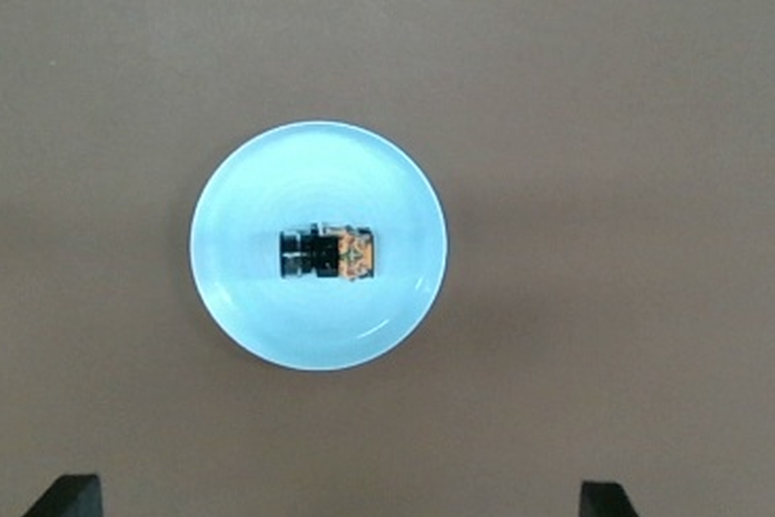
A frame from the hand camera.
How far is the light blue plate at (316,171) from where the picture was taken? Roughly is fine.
About 23 inches.
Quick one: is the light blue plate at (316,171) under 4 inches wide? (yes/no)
no
